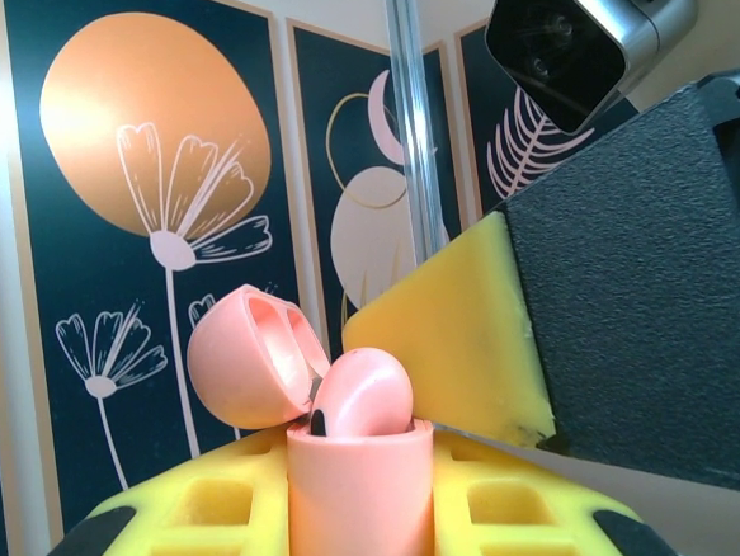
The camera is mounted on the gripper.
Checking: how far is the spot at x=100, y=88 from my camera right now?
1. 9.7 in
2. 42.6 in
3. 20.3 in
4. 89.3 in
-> 3
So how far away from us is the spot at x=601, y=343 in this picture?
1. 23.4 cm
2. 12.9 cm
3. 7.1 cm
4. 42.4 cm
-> 3
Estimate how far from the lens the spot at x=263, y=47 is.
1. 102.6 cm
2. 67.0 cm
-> 2
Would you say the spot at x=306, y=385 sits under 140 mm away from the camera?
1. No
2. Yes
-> 2
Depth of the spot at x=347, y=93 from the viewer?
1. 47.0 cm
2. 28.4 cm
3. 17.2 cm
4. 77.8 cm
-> 4
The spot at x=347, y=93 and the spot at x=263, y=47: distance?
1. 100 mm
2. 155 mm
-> 2
